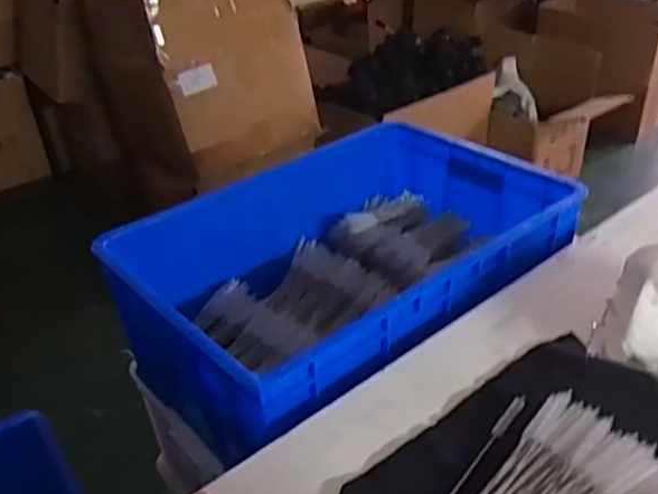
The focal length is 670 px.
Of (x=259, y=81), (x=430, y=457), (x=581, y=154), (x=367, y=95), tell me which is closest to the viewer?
(x=430, y=457)

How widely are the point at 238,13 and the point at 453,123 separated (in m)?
0.74

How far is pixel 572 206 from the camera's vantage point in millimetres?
954

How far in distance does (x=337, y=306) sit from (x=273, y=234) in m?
0.17

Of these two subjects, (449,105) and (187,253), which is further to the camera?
(449,105)

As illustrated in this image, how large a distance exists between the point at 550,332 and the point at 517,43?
1.94 metres

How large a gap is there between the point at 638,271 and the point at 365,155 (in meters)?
0.57

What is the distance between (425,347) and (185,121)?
3.661 ft

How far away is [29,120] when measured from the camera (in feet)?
7.77

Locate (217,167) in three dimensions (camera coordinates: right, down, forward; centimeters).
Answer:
(-28.8, -20.6, 174.2)

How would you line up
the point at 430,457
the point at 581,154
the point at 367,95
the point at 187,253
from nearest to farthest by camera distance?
the point at 430,457 → the point at 187,253 → the point at 367,95 → the point at 581,154

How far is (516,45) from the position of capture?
2.48 m

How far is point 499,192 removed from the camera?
41.98 inches

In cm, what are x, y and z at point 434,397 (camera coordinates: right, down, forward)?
(11.3, 16.1, 71.0)

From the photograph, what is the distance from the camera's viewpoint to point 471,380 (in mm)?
727

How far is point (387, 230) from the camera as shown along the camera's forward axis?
112.4cm

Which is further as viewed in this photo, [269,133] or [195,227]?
[269,133]

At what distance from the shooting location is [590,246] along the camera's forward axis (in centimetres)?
93.5

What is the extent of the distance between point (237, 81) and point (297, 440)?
120.6 centimetres

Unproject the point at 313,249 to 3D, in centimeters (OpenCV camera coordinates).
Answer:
(-2.6, 0.5, 113.8)

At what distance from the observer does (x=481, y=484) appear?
59.7cm

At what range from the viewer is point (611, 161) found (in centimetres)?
256.9
